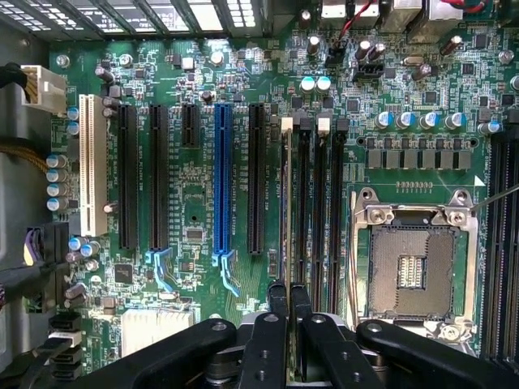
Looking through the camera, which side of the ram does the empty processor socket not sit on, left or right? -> left
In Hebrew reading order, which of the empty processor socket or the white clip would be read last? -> the white clip
